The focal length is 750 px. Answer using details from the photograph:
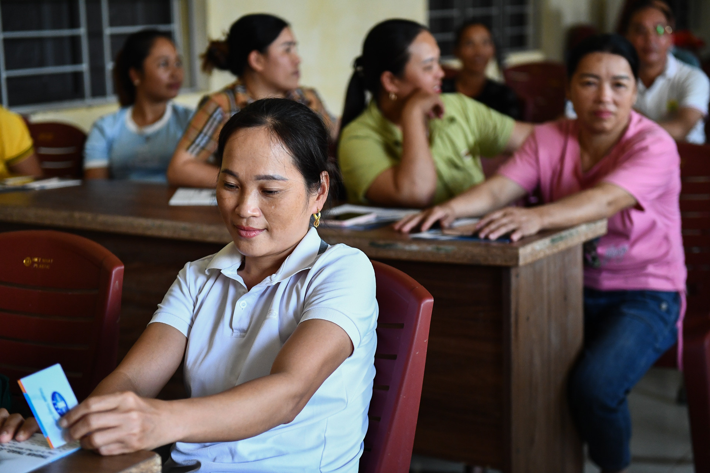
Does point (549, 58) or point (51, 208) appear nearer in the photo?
point (51, 208)

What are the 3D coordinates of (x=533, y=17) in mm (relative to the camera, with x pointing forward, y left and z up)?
(8391, -1986, 2443)

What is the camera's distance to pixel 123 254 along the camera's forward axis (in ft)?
7.47

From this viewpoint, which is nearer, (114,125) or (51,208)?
(51,208)

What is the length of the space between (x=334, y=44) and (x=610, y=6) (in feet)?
16.2

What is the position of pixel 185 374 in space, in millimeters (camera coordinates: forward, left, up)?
(1279, 288, -234)

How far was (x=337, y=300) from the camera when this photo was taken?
1165 mm

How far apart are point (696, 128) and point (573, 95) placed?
1.99m

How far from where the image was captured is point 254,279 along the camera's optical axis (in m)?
1.33

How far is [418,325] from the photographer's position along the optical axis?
122 centimetres

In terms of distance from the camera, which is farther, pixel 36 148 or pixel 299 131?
pixel 36 148

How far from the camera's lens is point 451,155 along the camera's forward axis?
2.52 m

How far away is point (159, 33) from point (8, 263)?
7.27 ft

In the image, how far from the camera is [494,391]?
1.83 metres

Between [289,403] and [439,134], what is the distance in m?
1.60

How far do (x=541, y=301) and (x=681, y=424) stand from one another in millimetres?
1200

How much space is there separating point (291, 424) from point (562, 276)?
38.8 inches

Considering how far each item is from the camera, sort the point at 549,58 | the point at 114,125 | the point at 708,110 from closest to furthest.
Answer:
1. the point at 114,125
2. the point at 708,110
3. the point at 549,58

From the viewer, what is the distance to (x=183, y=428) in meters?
0.95

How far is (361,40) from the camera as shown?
19.4 feet

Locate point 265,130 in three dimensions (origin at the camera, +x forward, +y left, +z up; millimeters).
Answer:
(1240, 148, 174)

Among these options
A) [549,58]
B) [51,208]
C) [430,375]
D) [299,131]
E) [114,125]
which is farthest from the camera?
[549,58]

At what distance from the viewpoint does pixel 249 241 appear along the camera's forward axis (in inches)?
49.5
